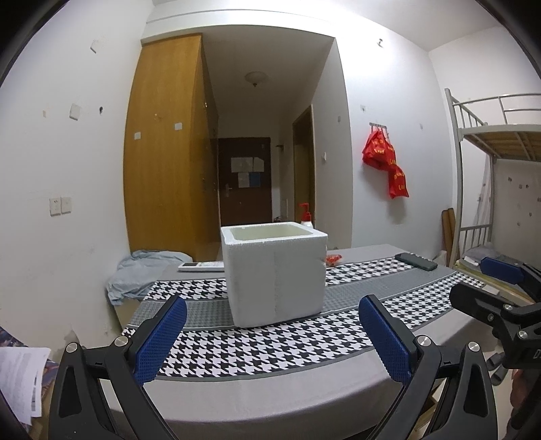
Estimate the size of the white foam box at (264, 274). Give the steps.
True span ≈ 17.7 cm
Edges: (225, 278), (325, 270)
Apparent span = √((325 - 225)² + (278 - 270)²) = 100 px
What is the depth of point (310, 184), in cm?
264.5
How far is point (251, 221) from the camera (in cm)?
415.1
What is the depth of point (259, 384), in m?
0.23
